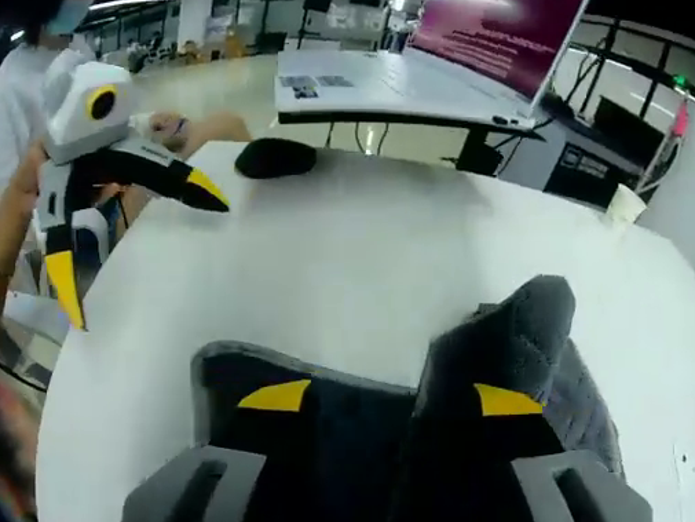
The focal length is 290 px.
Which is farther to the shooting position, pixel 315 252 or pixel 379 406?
pixel 315 252

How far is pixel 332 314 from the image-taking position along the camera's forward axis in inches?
8.26

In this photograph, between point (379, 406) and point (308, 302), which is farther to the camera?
point (308, 302)

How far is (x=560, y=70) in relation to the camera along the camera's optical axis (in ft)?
9.46

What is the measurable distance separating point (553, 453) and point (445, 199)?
0.33 m

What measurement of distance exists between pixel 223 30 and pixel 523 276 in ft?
21.29

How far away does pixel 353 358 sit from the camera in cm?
18.7

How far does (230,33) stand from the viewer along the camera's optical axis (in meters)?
4.10

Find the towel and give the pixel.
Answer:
(504, 365)

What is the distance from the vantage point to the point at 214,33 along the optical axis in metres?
4.01

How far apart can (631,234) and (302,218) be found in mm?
656

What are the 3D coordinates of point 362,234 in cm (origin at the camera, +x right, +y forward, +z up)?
(1.4, 27.7, 2.5)

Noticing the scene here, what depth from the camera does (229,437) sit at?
0.07m

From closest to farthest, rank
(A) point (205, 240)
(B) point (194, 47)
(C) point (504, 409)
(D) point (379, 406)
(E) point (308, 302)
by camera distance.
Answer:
1. (C) point (504, 409)
2. (D) point (379, 406)
3. (E) point (308, 302)
4. (A) point (205, 240)
5. (B) point (194, 47)

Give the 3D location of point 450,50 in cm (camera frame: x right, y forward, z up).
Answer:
(14.3, 32.6, 31.2)

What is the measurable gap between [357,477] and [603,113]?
3.86m

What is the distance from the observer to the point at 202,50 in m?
4.19

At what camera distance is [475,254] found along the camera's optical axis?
0.28 m
